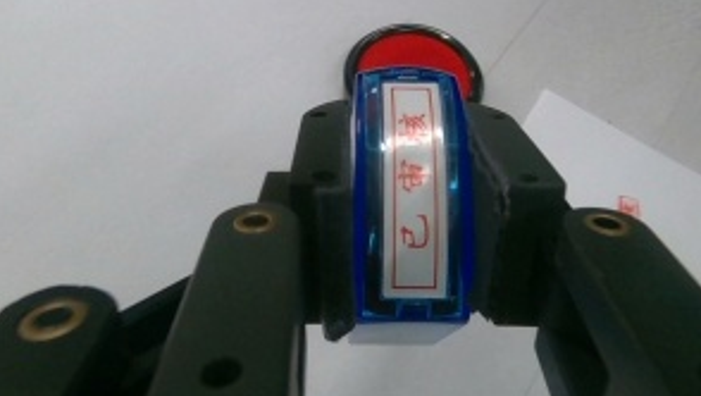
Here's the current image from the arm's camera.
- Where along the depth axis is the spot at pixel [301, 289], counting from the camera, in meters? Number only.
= 0.070
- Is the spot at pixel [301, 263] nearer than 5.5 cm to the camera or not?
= no
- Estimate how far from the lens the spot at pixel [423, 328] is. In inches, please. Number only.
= 4.1
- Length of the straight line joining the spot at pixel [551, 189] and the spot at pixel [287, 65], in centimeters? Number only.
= 20.4
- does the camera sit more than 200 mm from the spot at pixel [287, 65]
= yes
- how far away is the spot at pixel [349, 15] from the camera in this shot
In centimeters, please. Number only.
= 28.4
